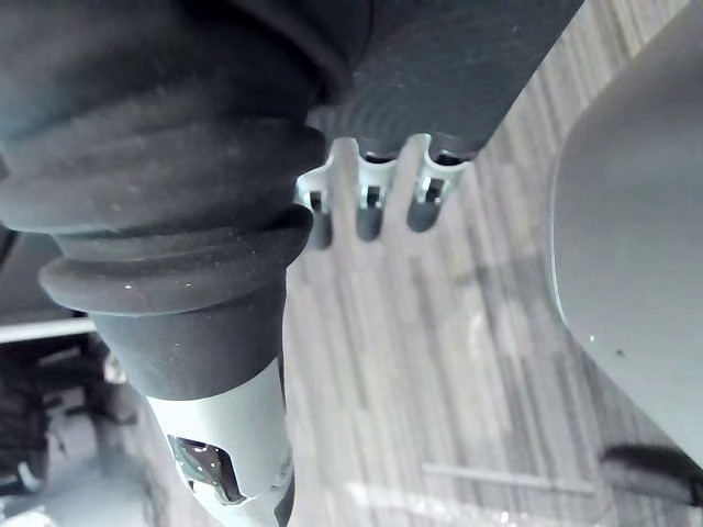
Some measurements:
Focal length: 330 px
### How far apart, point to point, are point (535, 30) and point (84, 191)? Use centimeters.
My estimate is 8.3 centimeters.

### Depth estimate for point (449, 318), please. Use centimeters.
The depth is 70.9 centimeters.

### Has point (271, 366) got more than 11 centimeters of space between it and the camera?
No

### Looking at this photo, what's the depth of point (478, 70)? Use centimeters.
It's roughly 7.3 centimeters from the lens.

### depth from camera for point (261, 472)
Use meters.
Around 0.080 meters.

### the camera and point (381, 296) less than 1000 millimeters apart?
Yes

